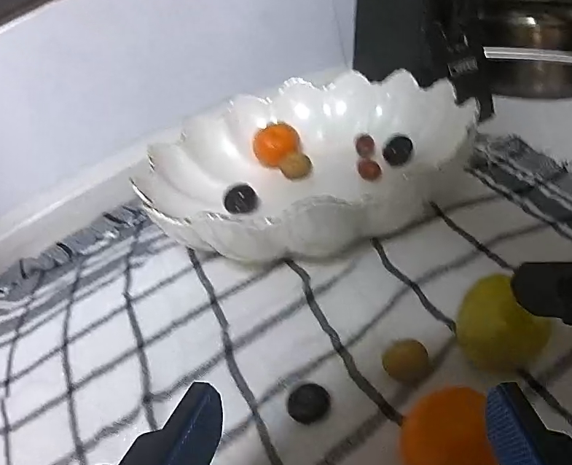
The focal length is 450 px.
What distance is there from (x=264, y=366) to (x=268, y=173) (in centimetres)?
23.5

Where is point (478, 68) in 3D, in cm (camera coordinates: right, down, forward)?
(19.8, -18.0, 42.5)

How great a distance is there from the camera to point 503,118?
1.490ft

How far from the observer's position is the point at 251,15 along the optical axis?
484 millimetres

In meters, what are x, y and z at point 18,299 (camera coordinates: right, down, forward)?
(-0.272, 0.059, 0.390)

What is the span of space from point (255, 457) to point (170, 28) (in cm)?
43.1

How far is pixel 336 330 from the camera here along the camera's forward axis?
25.6 cm

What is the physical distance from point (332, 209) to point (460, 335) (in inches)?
3.87

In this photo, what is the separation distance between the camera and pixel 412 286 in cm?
26.8

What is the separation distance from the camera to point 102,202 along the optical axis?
18.54 inches

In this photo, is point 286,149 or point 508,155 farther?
point 286,149

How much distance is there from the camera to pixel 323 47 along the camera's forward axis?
0.54m

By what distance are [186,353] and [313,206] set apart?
0.402 feet

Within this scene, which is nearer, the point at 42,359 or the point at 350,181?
the point at 42,359

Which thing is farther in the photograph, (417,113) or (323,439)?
(417,113)

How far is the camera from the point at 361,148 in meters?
0.41

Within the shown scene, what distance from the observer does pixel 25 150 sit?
42.4 cm

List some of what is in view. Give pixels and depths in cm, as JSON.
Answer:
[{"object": "orange", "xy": [445, 436], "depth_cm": 15.0}]
